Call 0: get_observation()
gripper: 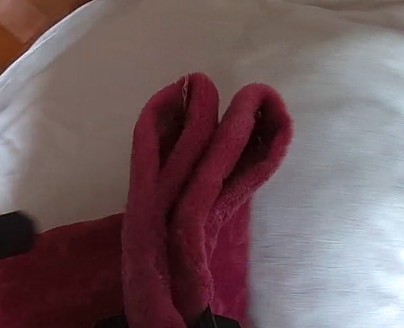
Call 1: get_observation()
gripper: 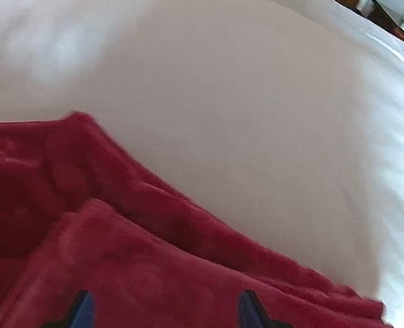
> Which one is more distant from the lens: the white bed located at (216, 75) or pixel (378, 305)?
white bed located at (216, 75)
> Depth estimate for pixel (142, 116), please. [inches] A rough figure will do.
12
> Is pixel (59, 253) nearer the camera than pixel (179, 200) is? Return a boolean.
True
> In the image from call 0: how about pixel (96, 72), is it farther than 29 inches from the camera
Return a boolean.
False
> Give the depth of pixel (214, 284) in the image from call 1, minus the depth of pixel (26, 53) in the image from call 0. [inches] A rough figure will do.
-48
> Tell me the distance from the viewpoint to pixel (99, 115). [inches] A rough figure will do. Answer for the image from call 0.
18
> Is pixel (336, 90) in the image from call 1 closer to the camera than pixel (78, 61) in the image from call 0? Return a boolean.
True
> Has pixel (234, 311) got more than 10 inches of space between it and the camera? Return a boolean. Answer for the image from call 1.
False
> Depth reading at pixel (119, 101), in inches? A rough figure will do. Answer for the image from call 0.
18
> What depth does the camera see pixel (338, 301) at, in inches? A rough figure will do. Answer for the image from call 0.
8
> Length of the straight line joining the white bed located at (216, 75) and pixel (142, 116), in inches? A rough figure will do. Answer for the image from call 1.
5
